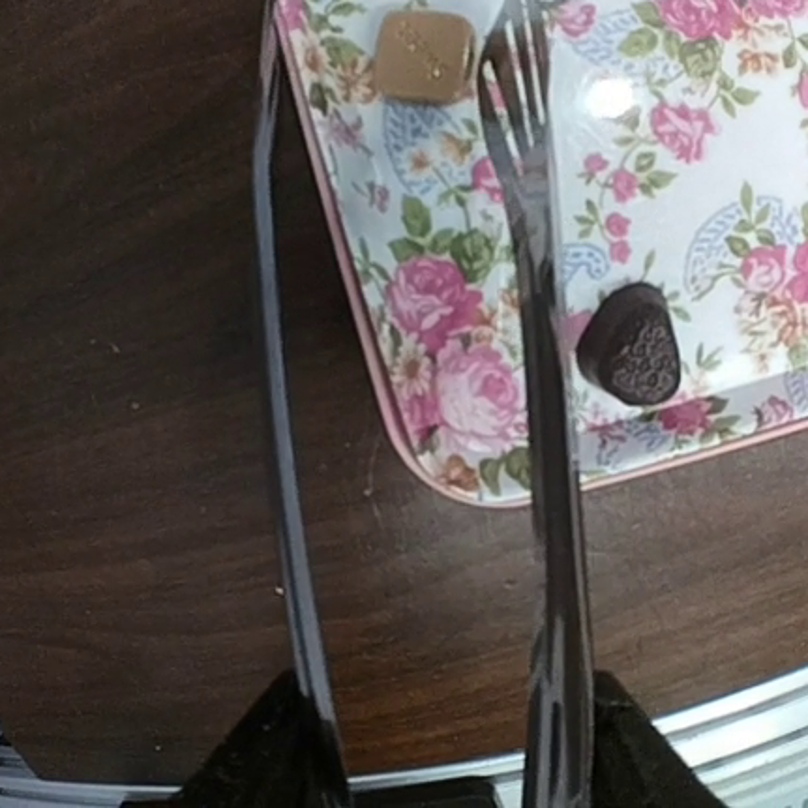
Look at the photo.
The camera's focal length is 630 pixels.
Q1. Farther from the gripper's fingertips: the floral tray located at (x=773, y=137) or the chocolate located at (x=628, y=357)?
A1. The floral tray

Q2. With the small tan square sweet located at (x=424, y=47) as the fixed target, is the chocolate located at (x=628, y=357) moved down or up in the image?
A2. Up

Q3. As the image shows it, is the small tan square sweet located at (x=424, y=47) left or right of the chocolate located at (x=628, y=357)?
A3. Left

